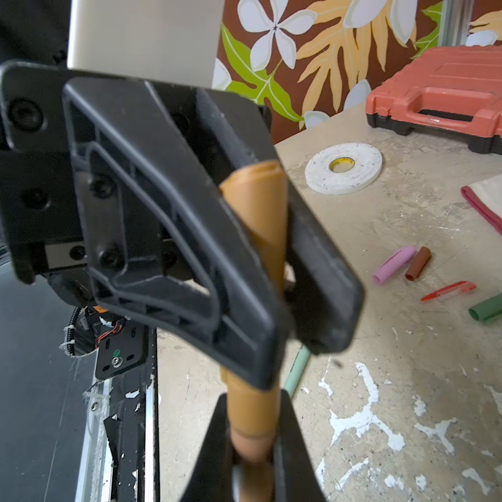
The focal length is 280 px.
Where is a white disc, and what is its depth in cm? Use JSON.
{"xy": [328, 182], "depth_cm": 45.5}
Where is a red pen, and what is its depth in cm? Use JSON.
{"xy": [464, 286], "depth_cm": 28.8}
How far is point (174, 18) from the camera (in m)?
0.092
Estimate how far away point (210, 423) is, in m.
0.079
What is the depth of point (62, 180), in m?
0.086
